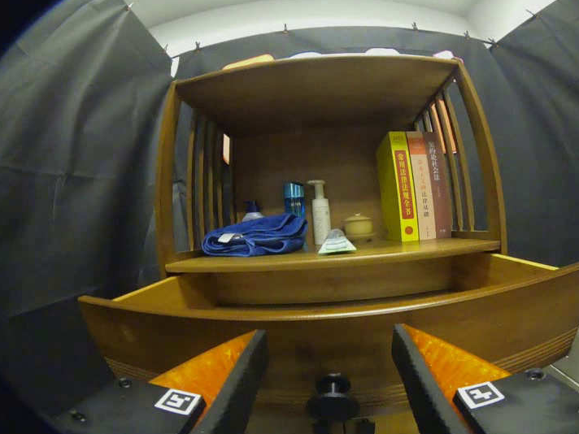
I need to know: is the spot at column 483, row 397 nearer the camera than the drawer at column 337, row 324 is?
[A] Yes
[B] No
[A]
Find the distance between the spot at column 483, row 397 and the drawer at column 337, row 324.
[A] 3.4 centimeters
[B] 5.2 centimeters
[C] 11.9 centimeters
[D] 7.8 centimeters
[C]
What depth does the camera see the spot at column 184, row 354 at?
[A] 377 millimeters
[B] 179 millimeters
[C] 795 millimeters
[B]
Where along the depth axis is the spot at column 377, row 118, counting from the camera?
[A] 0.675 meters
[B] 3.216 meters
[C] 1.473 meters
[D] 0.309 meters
[A]
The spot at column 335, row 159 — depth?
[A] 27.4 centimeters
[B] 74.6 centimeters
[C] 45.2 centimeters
[B]
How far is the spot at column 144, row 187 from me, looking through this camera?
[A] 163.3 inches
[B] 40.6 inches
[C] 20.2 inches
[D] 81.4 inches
[B]
